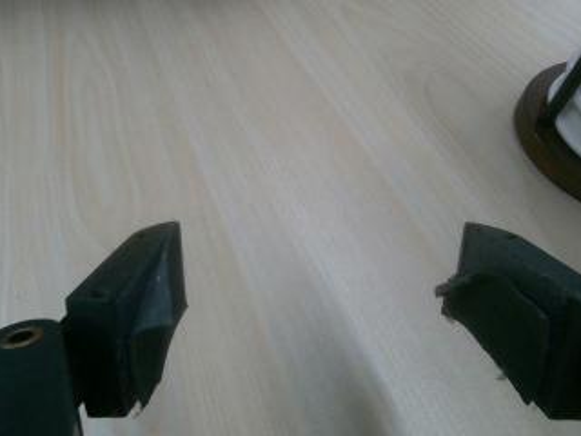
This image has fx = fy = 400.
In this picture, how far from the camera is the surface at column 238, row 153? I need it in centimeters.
It's about 20.1 centimeters away.
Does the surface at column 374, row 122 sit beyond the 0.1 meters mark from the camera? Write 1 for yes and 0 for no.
1
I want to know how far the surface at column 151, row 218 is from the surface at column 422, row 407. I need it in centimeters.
It comes to 13.3 centimeters.
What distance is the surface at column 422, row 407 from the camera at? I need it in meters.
I'd estimate 0.136 meters.
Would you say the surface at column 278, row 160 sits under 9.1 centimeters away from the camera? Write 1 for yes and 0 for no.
0
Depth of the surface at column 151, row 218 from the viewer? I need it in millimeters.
I'd say 178 millimeters.
